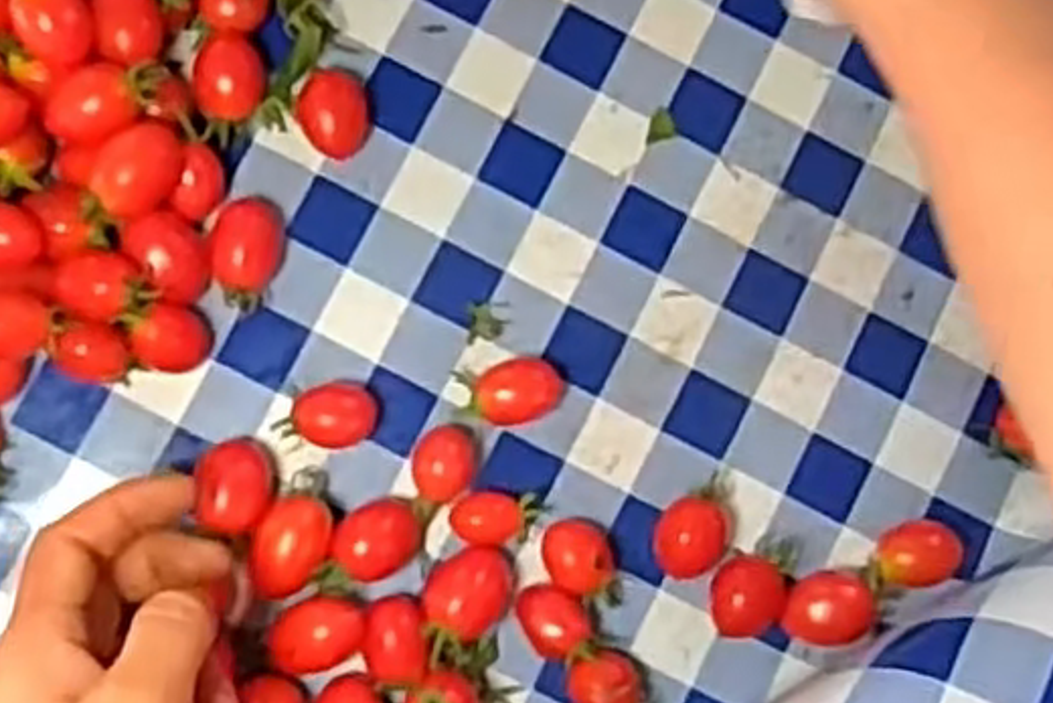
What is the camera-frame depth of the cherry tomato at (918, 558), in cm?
48.6
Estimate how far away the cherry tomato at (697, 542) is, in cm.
47.7
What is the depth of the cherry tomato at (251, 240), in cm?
47.3
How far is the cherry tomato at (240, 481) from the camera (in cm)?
46.5
